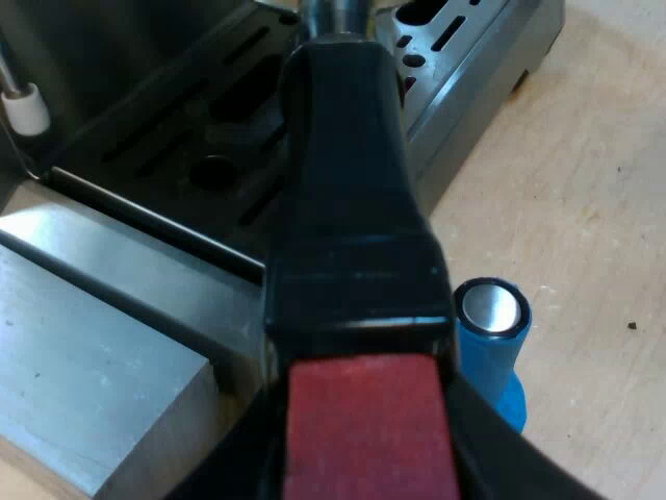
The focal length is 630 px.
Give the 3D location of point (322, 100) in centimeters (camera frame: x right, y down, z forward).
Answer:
(-0.3, -2.9, 11.3)

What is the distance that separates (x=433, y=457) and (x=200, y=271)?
0.158 m

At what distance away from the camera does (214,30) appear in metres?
0.303

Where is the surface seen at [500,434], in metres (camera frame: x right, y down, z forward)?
(0.022, 0.023, 0.087)

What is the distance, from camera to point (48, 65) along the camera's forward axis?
8.97 inches

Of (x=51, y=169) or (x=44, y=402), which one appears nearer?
(x=44, y=402)

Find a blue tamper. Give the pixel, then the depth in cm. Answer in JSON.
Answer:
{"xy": [494, 340], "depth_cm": 18.6}

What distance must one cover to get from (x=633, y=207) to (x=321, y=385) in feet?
0.940

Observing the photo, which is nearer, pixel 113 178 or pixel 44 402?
pixel 44 402

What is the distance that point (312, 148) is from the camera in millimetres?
104

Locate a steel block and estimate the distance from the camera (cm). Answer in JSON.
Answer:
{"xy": [94, 365], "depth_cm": 19.6}

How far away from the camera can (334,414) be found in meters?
0.075

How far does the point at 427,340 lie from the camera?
80 mm

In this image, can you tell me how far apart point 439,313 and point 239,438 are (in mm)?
33

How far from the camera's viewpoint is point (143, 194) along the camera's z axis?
9.22 inches

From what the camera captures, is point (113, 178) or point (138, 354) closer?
point (138, 354)

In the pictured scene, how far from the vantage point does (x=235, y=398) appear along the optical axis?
225 mm

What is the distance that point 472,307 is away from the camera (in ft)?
0.629

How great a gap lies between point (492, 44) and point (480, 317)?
0.175m
